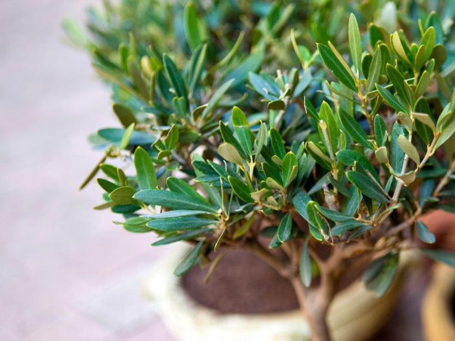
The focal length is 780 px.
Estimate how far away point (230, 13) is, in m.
0.950
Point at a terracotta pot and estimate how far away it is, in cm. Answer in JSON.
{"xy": [266, 329], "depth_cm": 100.0}
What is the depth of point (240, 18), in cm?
95.9
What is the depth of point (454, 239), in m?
1.258
